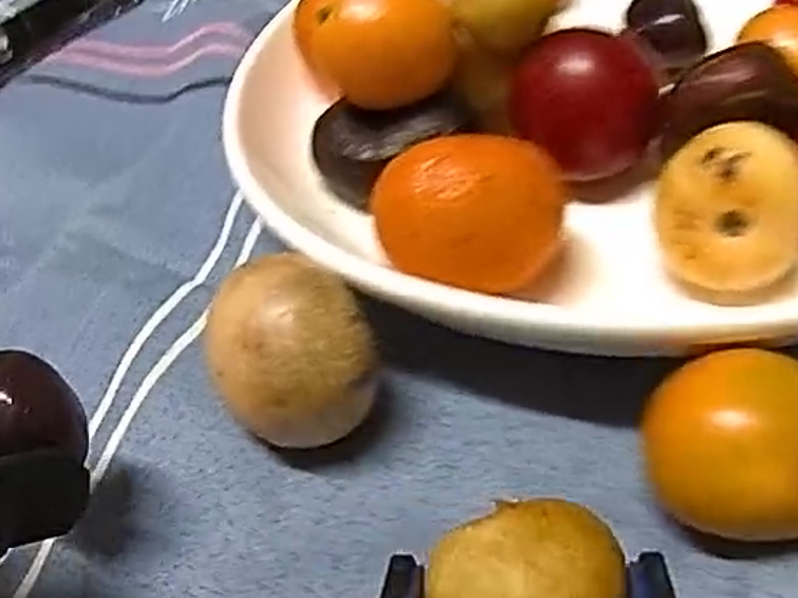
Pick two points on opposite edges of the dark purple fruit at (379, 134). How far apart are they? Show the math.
Physical size: about 3.8 cm
Edge pixels: (322, 176), (438, 93)
Size in the image = sqrt((438 - 322)^2 + (176 - 93)^2) = 143 px
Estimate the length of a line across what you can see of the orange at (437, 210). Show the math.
Physical size: about 4.4 cm
Edge pixels: (370, 204), (561, 221)
Size in the image = sqrt((561 - 370)^2 + (221 - 204)^2) = 192 px
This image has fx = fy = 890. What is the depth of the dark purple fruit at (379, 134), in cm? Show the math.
Depth = focal length * physical size / size in the image = 890 * 3.8 / 143 = 23.7 cm
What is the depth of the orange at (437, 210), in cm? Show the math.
Depth = focal length * physical size / size in the image = 890 * 4.4 / 192 = 20.4 cm
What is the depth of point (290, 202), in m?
0.225
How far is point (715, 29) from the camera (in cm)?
29.3
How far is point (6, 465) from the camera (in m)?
0.144
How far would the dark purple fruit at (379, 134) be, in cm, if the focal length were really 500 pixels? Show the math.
Depth = focal length * physical size / size in the image = 500 * 3.8 / 143 = 13.3 cm
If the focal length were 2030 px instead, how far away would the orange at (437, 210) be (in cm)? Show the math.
Depth = focal length * physical size / size in the image = 2030 * 4.4 / 192 = 46.5 cm
